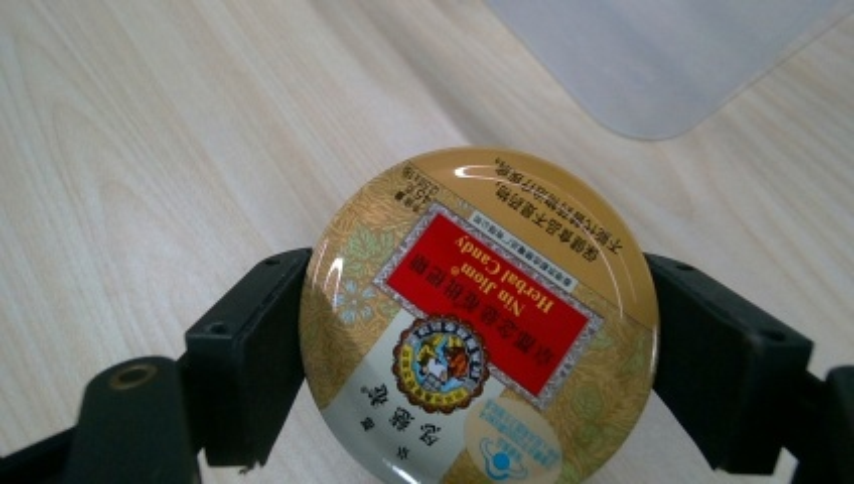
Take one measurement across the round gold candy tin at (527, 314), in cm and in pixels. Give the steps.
Physical span ~ 6.0 cm
Opposite edges: (301, 314), (657, 314)
Apparent span = 657 - 301 = 356 px
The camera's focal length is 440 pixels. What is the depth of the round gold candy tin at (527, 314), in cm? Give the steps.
Distance from the camera = focal length * physical span / apparent span = 440 * 6.0 / 356 = 7.4 cm
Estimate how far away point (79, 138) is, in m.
0.171
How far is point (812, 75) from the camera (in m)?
0.179
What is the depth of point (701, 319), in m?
0.071
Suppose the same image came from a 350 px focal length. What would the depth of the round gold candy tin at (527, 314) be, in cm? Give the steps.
Distance from the camera = focal length * physical span / apparent span = 350 * 6.0 / 356 = 5.9 cm
